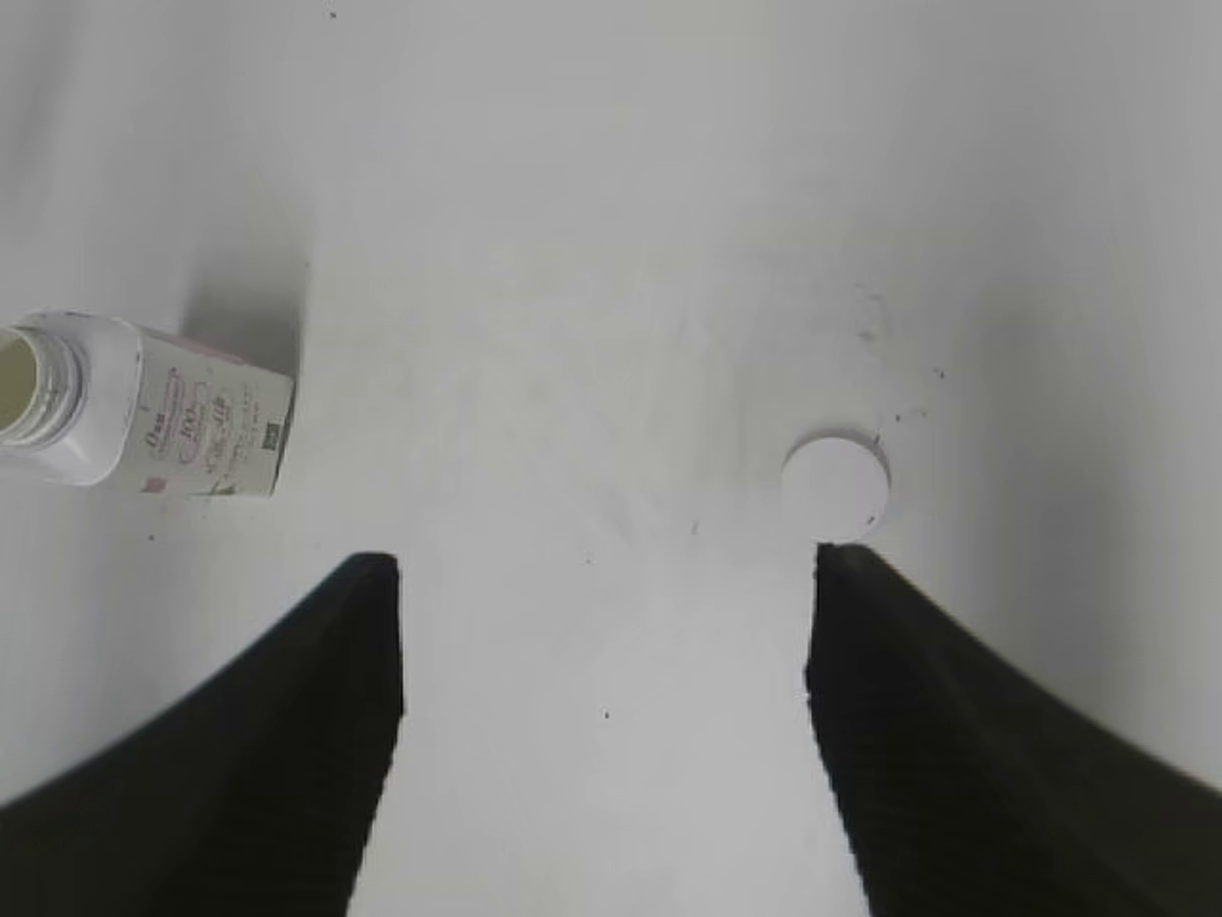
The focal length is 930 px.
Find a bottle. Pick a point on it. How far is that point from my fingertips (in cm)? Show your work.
Where the fingertips would meet: pixel (606, 620), depth ≈ 12.1 cm
Bottle: pixel (117, 402), depth ≈ 30.9 cm
Forward = object depth - fingertip depth = 30.9 - 12.1 = 18.8 cm
Right of the fingertips ≈ -16.2 cm
Down from the fingertips ≈ -3.3 cm
Straight-line distance = √(forward² + right² + down²) = √(18.8² + (-16.2)² + (-3.3)²) = 25.0 cm
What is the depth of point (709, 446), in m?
0.356
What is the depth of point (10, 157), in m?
0.450
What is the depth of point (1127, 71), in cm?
33.3
